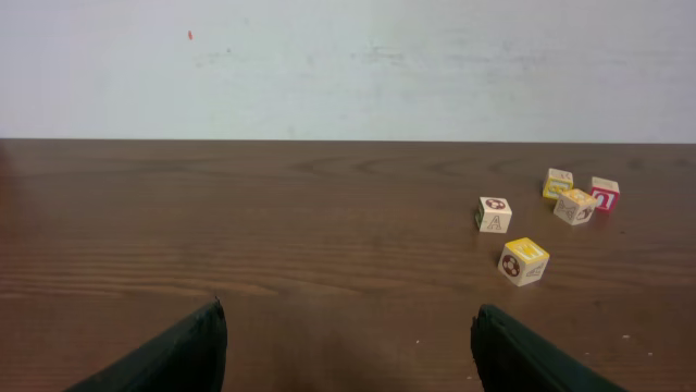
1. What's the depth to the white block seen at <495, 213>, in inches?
About 15.4in.
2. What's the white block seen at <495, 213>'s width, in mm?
About 34mm.
